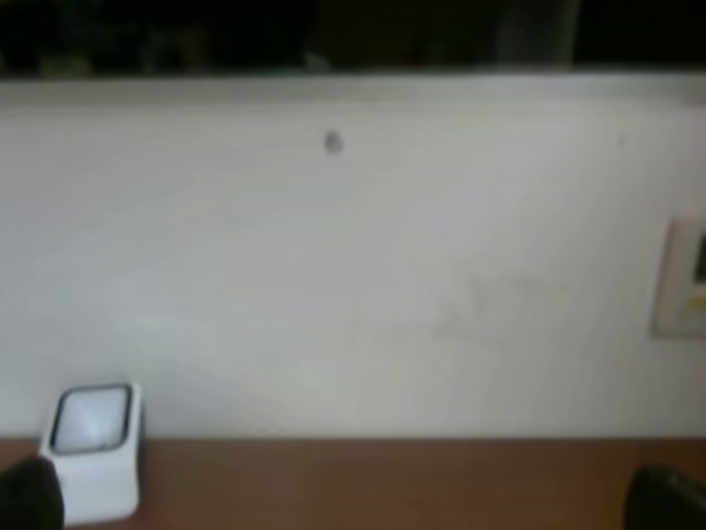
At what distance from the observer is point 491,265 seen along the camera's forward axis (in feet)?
1.979

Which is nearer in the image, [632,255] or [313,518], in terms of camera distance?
[313,518]

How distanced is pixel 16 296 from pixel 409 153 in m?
0.441

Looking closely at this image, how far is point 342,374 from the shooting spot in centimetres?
64.2

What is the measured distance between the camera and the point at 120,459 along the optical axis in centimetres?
52.8

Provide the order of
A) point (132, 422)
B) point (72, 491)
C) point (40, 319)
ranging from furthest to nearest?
1. point (40, 319)
2. point (132, 422)
3. point (72, 491)

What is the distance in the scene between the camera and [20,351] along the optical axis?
0.627 m

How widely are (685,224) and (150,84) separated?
543 mm

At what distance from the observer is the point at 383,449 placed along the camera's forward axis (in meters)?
0.643

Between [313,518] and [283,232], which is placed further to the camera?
[283,232]

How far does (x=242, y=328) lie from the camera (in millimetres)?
622

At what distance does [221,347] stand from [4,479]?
0.561 metres

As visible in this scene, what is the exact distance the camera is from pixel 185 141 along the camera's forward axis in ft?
1.834

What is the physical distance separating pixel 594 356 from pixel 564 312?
6.7cm

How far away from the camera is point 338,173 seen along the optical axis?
0.570 metres

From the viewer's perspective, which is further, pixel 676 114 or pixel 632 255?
pixel 632 255

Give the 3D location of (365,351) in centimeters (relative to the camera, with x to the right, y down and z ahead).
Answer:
(1.3, 9.5, 63.2)

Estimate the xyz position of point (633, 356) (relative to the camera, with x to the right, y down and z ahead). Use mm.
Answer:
(310, 101, 639)

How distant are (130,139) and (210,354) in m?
0.240

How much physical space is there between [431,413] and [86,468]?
0.363 metres

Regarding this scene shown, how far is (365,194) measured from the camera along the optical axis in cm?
57.8

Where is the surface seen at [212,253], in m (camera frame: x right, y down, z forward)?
(-0.146, -0.012, 0.595)

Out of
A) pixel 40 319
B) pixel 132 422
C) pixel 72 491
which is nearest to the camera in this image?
pixel 72 491
